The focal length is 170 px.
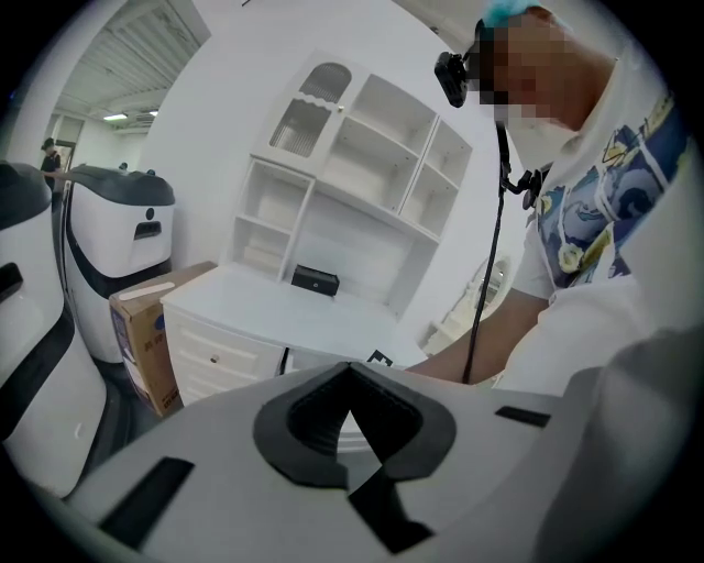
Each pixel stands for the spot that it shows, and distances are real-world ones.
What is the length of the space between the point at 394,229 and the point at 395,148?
1.404 feet

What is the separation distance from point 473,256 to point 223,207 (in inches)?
66.98

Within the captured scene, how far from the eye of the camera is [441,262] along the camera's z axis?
41.58 inches

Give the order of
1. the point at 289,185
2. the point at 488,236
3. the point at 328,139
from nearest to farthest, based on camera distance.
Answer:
the point at 328,139, the point at 289,185, the point at 488,236

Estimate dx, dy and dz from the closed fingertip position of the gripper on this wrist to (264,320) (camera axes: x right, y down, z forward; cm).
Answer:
(-26.5, 6.5, 34.9)

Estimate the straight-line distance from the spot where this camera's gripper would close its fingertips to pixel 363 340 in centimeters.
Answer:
51.5

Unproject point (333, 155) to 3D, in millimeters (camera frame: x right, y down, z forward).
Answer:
(-86, -649, 735)

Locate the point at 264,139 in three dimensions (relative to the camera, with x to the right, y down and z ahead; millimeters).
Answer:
(-334, -554, 484)

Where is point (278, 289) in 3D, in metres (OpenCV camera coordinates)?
(-0.307, 0.037, 0.678)

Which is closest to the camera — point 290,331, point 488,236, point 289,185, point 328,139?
point 290,331

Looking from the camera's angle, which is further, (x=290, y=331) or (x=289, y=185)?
(x=289, y=185)

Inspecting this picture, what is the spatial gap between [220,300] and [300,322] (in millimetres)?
267

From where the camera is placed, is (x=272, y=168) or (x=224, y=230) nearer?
(x=272, y=168)

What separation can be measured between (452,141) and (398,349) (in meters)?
1.12

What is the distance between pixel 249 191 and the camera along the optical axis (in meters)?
0.59

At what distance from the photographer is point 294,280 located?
2.566ft

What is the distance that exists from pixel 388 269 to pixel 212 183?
3.741ft

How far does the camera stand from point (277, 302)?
581mm

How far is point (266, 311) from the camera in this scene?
19.77 inches

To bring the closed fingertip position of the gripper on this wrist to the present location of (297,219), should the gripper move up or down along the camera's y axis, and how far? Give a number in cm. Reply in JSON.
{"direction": "up", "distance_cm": 30.4}

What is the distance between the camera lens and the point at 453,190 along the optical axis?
0.73 meters

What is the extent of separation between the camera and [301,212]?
62.6 centimetres

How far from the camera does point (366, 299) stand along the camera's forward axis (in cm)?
104.0

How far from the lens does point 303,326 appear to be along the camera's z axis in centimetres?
52.1

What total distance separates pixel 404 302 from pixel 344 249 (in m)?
0.46

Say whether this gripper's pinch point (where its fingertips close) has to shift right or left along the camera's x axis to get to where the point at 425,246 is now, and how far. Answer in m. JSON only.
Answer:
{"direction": "right", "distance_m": 0.407}

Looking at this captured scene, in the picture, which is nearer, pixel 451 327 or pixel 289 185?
pixel 289 185
